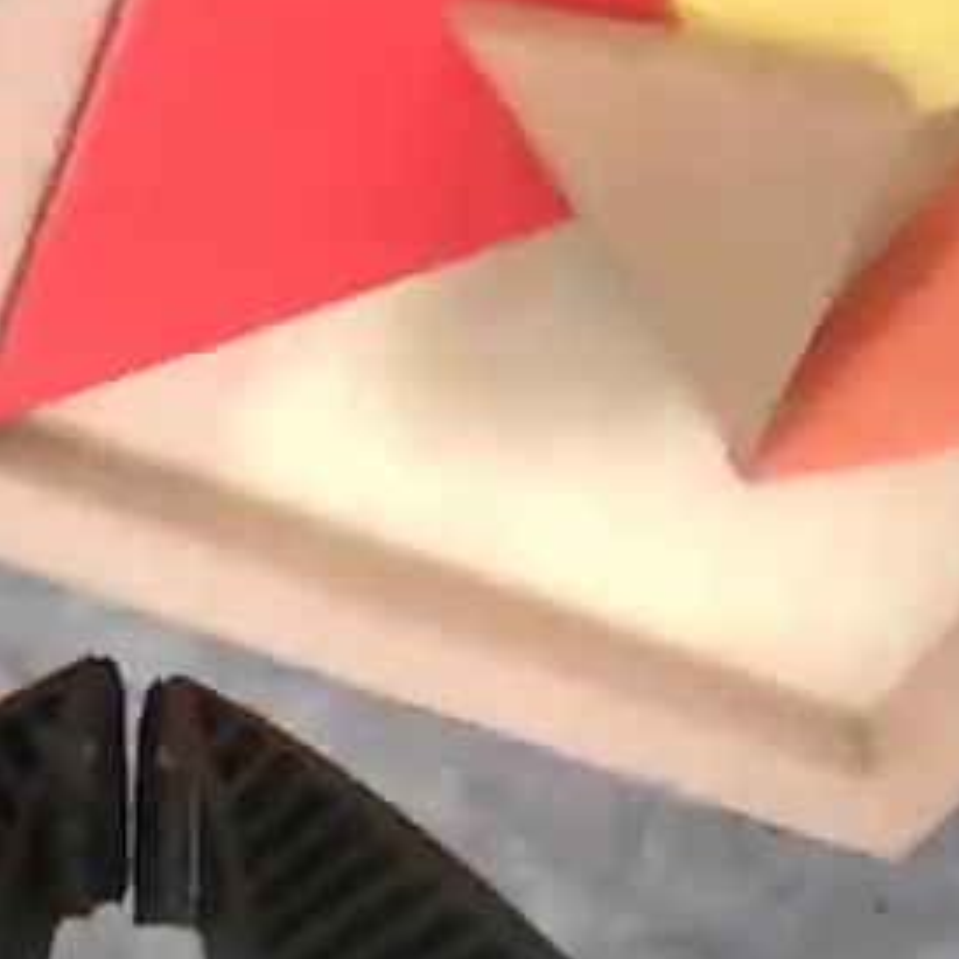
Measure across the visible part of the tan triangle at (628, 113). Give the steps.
Physical size ≈ 3.9 cm
Endpoints: (473, 0), (849, 275)
Size in pixels = √((849 - 473)² + (275 - 0)²) = 466 px
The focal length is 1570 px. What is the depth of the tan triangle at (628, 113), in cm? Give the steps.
Depth = focal length × physical size / size in pixels = 1570 × 3.9 / 466 = 13.1 cm
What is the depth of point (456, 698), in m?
0.164
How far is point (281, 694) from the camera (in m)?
0.177
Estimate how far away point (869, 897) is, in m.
0.188
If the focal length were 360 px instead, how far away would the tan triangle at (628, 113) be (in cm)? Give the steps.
Depth = focal length × physical size / size in pixels = 360 × 3.9 / 466 = 3.0 cm
